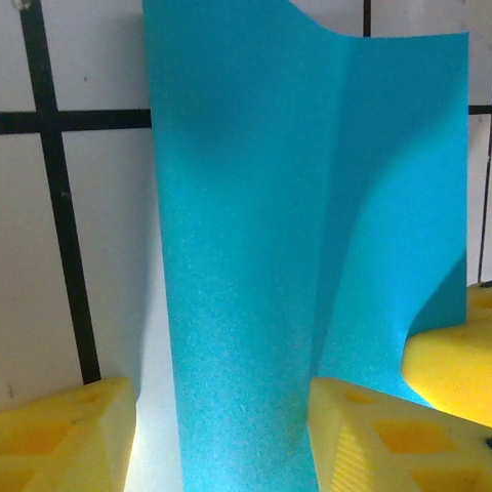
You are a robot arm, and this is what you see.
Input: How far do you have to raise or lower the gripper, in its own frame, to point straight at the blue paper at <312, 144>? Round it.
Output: Up by 5 cm
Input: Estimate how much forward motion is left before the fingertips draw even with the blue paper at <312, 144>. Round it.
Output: Approx. 3 cm
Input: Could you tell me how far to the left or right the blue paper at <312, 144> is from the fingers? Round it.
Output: Right by 2 cm
